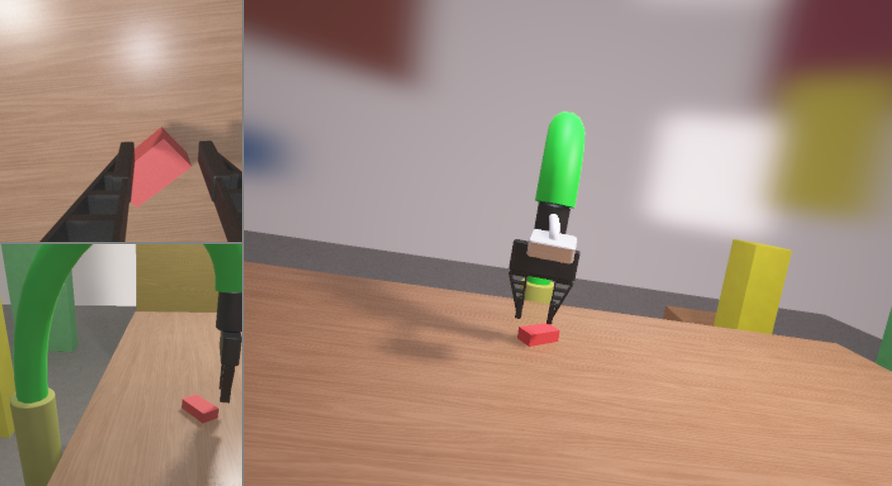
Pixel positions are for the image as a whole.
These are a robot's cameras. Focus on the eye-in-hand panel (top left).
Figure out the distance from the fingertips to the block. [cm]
Approximately 4.2 centimetres.
